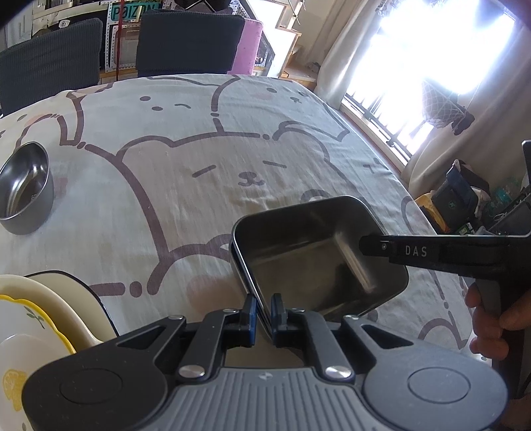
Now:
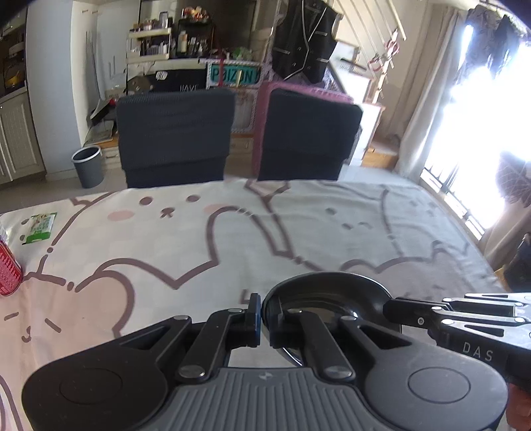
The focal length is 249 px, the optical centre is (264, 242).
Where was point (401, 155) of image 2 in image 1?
[319, 82]
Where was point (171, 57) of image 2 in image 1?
[74, 5]
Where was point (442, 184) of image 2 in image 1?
[365, 110]
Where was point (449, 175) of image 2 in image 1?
[373, 102]
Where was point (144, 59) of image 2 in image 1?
[49, 11]
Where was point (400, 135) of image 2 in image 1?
[320, 63]
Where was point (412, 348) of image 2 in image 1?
on the gripper
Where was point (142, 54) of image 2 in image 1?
[47, 7]
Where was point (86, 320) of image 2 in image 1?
out of view
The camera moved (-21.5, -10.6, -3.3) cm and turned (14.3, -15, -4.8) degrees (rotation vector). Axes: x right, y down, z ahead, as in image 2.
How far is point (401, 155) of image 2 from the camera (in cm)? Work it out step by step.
Same point in image 1: (319, 82)
Lens distortion: too large to triangulate
Depth ≈ 236.6 cm
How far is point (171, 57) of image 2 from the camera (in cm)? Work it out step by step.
Same point in image 1: (74, 5)
Lens distortion: too large to triangulate
Depth ≈ 133.6 cm
